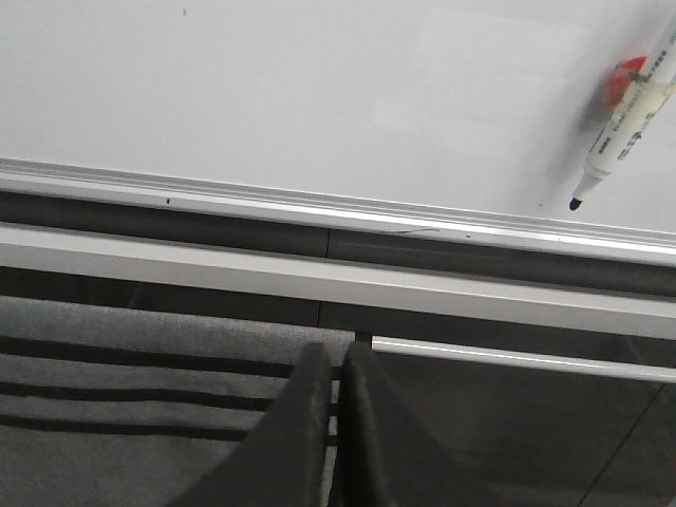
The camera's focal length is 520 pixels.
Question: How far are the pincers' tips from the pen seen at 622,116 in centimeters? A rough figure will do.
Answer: 19 centimetres

